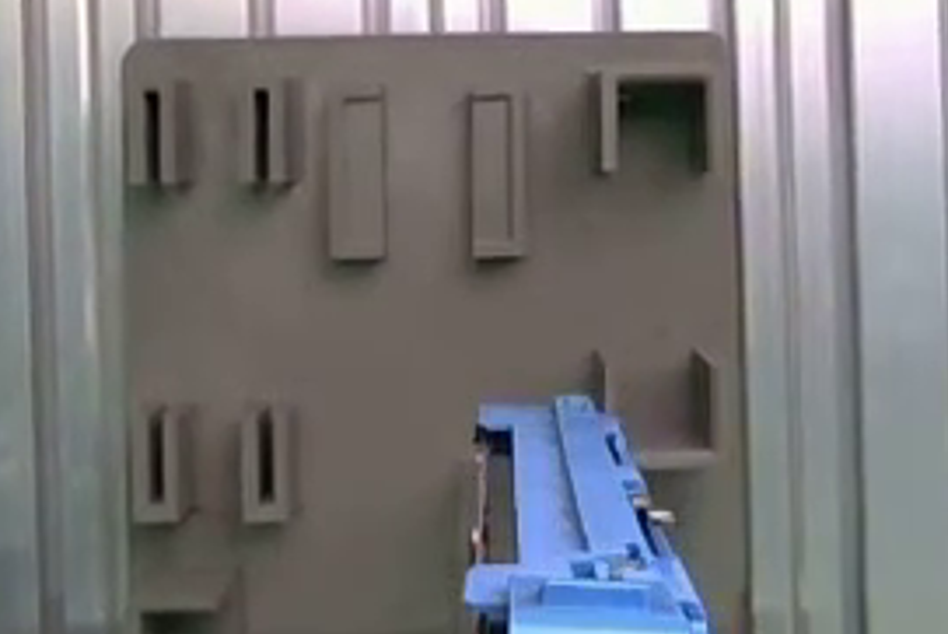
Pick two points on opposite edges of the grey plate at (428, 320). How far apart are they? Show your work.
Physical span ~ 21.0 cm
Edges: (122, 367), (741, 345)
Span in the image = sqrt((741 - 122)**2 + (367 - 345)**2) = 619 px
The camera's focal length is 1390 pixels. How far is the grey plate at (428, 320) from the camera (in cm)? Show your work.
Depth = focal length * physical span / span in the image = 1390 * 21.0 / 619 = 47.2 cm
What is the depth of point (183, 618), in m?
0.446
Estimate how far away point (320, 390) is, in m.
0.467
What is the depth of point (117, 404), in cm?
47.7
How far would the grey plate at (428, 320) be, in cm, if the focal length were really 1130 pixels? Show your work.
Depth = focal length * physical span / span in the image = 1130 * 21.0 / 619 = 38.3 cm
